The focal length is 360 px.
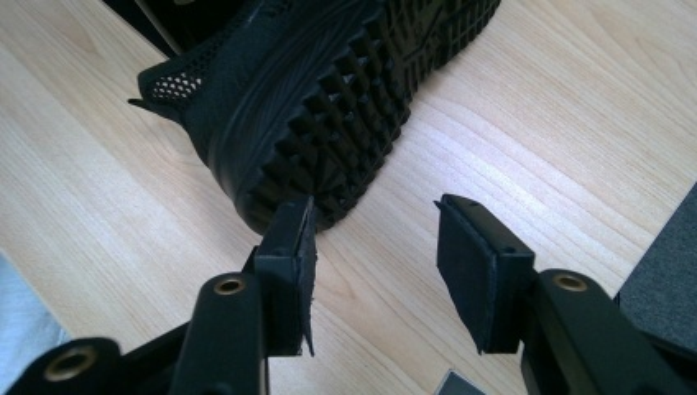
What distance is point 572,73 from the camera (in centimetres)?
21.6

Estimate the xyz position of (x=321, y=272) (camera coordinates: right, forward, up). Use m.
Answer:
(-0.014, 0.194, -0.040)

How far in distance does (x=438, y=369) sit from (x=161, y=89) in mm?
201

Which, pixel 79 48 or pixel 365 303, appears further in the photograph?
pixel 79 48

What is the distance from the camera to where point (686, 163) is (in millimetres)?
199

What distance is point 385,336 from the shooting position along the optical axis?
184mm

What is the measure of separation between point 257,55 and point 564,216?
17.8cm

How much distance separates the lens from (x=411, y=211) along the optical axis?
0.20 metres

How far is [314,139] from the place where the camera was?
0.452 feet

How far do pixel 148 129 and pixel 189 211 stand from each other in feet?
0.20

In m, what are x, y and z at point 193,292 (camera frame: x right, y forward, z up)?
(-0.084, 0.193, -0.051)

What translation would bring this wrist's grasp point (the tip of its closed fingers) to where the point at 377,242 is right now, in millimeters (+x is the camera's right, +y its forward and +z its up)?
(8, 84, -16)

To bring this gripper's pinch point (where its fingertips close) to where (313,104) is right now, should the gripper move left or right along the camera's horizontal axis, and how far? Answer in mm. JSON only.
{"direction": "left", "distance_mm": 21}

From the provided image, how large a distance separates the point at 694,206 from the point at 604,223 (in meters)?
0.91

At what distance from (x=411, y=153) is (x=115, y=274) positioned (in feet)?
0.59

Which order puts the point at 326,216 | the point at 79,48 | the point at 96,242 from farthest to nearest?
1. the point at 79,48
2. the point at 96,242
3. the point at 326,216

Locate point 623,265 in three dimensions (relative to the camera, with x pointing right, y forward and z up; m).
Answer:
(0.147, 0.187, -0.036)

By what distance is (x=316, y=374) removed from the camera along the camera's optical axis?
18.1cm

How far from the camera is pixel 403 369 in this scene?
180 millimetres

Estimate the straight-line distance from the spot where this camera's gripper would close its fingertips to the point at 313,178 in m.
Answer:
0.05

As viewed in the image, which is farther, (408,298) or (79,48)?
(79,48)

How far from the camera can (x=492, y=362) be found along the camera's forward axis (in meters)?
0.18

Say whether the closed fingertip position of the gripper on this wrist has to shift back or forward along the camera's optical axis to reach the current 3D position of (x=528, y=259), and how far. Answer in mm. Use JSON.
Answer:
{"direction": "back", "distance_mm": 41}

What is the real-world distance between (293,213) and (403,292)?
0.376 feet

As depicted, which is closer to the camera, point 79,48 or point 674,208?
point 674,208

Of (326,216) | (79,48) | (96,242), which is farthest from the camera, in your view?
(79,48)

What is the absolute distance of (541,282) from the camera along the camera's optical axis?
68 millimetres
